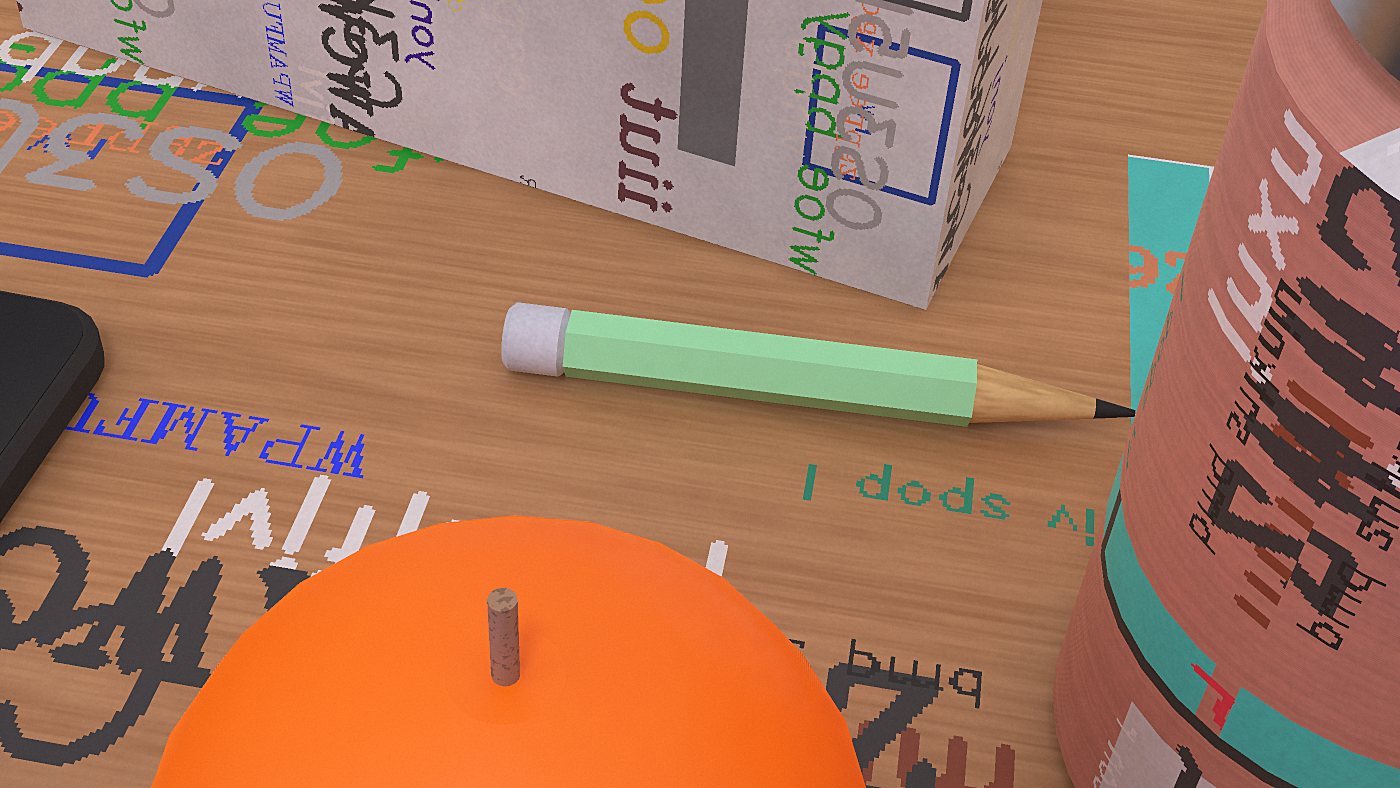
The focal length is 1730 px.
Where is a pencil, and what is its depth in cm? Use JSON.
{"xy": [781, 369], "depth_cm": 26.4}
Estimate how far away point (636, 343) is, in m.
0.265
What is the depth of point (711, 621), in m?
0.161
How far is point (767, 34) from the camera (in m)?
0.266
